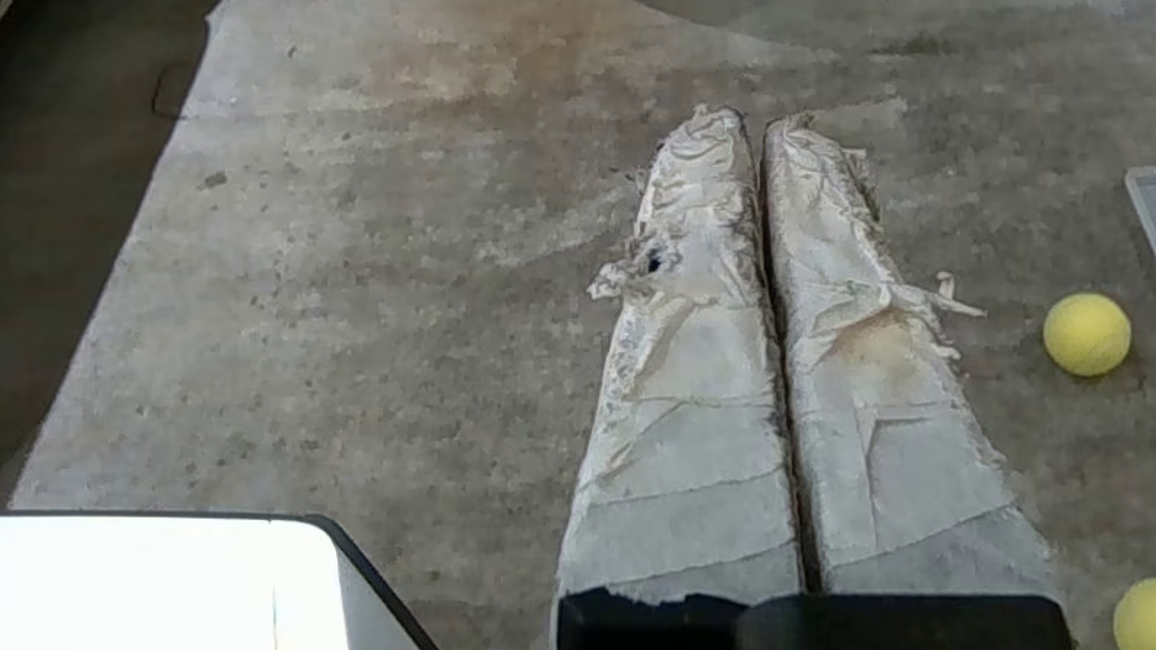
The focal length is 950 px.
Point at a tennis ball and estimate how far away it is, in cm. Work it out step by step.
Position in the image: (1088, 326)
Opposite edges: (1087, 292), (1087, 376)
Apparent size = 376 - 292 = 84 px
Actual size ≈ 6.7 cm
Distance = focal length · actual size / apparent size = 950 · 6.7 / 84 = 75.8 cm
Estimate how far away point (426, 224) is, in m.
0.90
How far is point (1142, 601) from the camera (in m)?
0.63
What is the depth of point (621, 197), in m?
0.89
